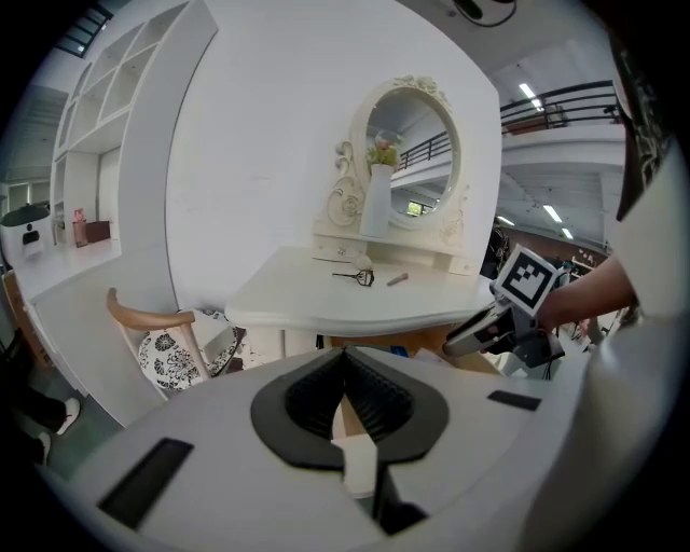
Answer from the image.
Measured side to side, is the white vase larger than 2 inches?
Answer:
yes
Quick one: depth of the white vase? Reply in plain English.
Answer:
About 19.7 inches from the camera.
